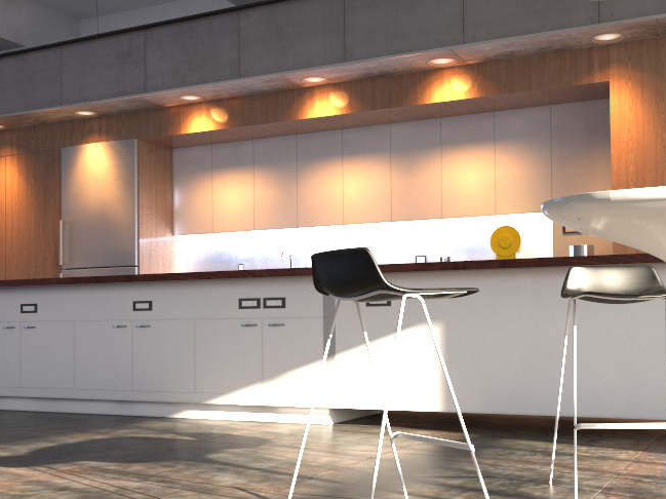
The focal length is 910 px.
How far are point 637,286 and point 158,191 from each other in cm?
652

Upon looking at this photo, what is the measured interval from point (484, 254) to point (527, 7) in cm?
225

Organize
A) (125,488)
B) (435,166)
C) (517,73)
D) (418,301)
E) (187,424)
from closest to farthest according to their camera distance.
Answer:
(125,488) → (418,301) → (187,424) → (517,73) → (435,166)

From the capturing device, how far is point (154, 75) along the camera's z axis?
27.2 ft

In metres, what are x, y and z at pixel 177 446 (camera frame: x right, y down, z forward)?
(-0.80, 1.01, 4.61)

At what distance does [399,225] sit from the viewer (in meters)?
8.50

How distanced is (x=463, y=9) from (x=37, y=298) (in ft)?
12.6

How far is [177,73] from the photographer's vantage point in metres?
8.18

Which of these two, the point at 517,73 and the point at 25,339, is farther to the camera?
the point at 517,73

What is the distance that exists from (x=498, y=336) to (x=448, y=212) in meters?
3.10

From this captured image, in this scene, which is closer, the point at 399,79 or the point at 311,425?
the point at 311,425

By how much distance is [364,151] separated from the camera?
8447mm

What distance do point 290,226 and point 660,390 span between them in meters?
4.70

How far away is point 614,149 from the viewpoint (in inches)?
272

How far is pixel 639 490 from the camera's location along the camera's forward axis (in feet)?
10.8

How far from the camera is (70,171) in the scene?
30.3 feet

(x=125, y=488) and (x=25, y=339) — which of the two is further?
(x=25, y=339)

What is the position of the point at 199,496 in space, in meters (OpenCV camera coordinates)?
(-0.48, 0.89, 3.24)

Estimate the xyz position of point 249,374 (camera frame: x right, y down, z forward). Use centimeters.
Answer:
(-53, 79, 575)

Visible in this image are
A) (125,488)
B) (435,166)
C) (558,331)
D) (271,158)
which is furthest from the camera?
(271,158)

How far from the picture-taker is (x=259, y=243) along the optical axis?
9165 millimetres

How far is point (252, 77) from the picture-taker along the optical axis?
308 inches

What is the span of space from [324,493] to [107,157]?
6.40 meters
